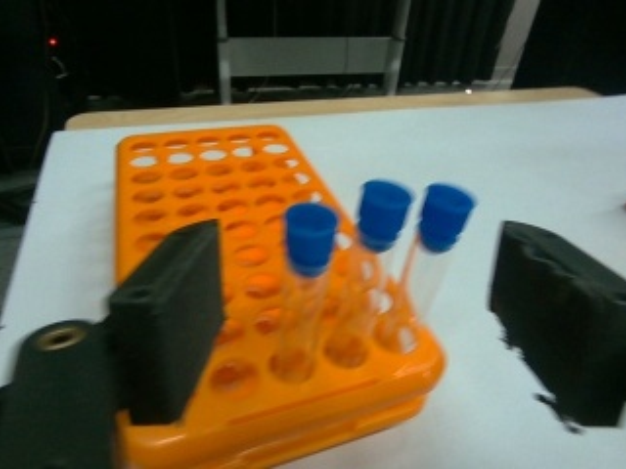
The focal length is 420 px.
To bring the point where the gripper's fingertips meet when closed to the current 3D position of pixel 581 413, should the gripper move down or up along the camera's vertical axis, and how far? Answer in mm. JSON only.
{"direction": "down", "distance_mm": 23}

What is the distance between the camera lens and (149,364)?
6.9cm

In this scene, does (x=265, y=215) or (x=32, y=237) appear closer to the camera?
(x=265, y=215)

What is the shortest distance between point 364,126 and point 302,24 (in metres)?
1.702

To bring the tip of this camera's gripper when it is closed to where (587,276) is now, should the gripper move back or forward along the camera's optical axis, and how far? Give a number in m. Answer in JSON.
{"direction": "back", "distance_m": 0.041}

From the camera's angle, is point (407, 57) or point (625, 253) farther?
point (407, 57)

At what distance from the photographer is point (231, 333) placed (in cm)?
17.5

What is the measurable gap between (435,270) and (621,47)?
1.427m

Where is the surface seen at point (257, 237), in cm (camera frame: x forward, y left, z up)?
(22.4, 2.9, -0.2)

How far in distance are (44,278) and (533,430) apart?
11.02 inches

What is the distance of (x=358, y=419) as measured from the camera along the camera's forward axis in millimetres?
164

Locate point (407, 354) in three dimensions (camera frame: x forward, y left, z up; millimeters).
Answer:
(170, -38, -48)

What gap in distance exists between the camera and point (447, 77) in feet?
8.152

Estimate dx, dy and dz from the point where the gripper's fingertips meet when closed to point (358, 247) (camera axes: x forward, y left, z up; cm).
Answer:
(2.7, -0.3, 0.3)

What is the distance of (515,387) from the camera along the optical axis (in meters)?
0.217

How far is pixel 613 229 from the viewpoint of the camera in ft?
1.130

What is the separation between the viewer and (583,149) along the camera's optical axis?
1.543ft

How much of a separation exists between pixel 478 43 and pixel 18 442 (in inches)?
110.92

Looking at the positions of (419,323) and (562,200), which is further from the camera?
(562,200)

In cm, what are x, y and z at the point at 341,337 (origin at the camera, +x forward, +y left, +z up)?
(16.2, -1.1, -3.9)

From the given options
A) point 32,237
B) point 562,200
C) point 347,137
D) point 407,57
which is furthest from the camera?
point 407,57

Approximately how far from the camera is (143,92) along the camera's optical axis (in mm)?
1696

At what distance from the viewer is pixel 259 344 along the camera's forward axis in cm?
16.9

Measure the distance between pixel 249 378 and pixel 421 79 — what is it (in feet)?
8.340

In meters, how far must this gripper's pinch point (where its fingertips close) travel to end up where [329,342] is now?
0.066

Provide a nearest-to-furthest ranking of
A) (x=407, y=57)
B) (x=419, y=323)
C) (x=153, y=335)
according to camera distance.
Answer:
(x=153, y=335) → (x=419, y=323) → (x=407, y=57)

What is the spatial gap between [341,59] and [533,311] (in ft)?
6.385
